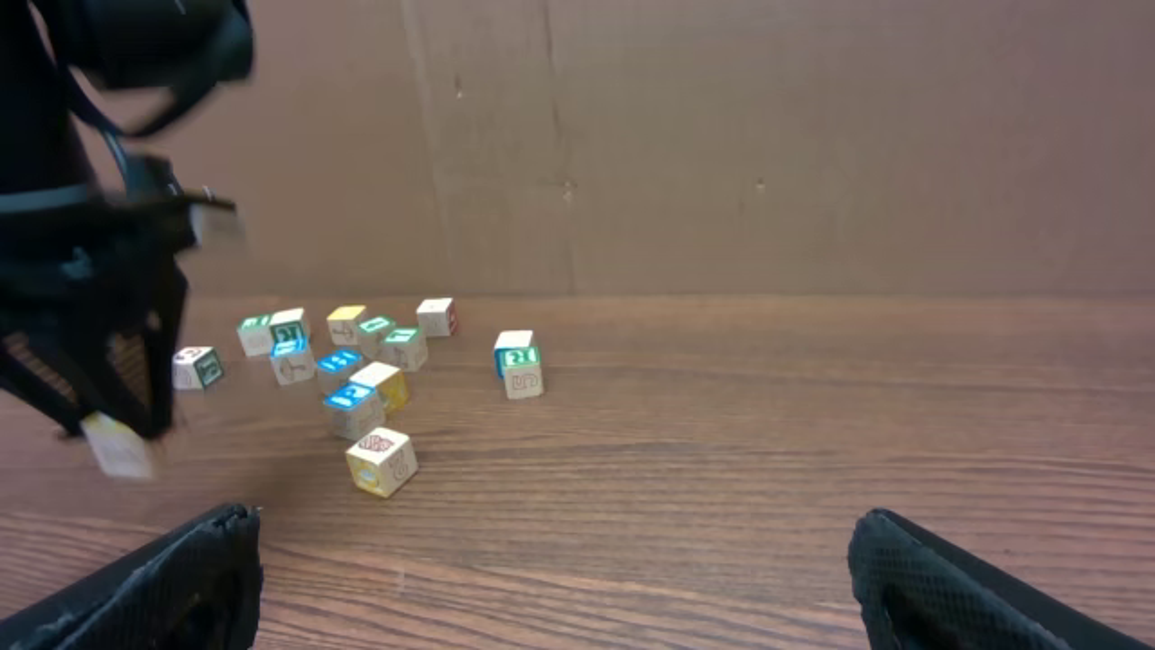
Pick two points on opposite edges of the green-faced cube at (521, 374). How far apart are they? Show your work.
Physical span ≈ 4.0 cm
Edges: (519, 349), (524, 398)
Apparent span = √((524 − 519)² + (398 − 349)²) = 49 px
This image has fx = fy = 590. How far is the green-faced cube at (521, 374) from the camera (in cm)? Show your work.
Depth = focal length × physical span / apparent span = 590 × 4.0 / 49 = 48.2 cm
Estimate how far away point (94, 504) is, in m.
0.404
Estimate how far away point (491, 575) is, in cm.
31.9
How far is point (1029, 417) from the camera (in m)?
0.391
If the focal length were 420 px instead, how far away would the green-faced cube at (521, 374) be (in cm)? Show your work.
Depth = focal length × physical span / apparent span = 420 × 4.0 / 49 = 34.3 cm
